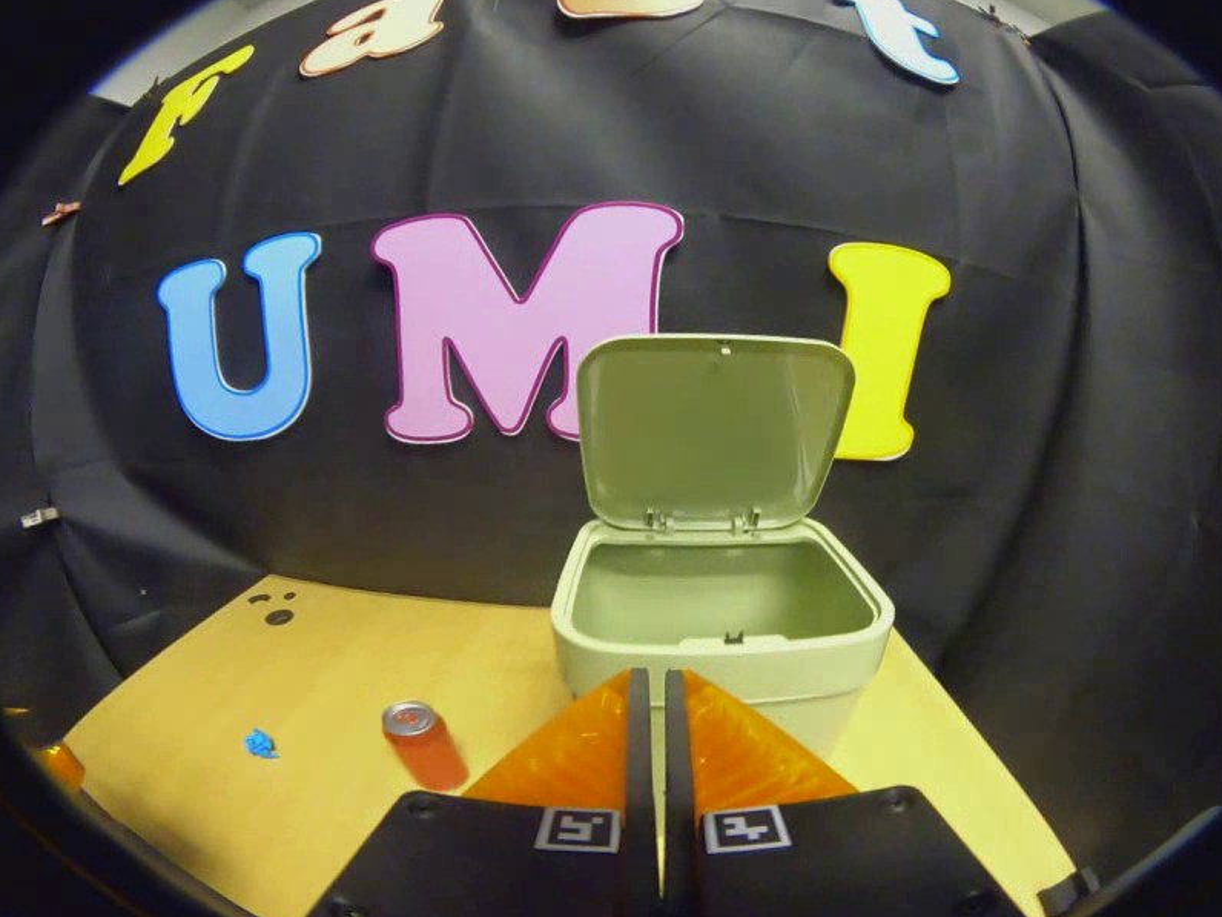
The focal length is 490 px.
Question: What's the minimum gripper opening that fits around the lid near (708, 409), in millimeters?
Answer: Roughly 188 mm.

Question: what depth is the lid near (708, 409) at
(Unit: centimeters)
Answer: Maybe 33.4 cm.

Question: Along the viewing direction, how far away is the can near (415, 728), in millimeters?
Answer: The can near (415, 728) sits about 329 mm away.

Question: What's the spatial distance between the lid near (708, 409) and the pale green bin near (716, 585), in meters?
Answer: It comes to 0.180 m.

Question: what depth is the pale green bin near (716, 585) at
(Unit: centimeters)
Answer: Close to 41.2 cm.

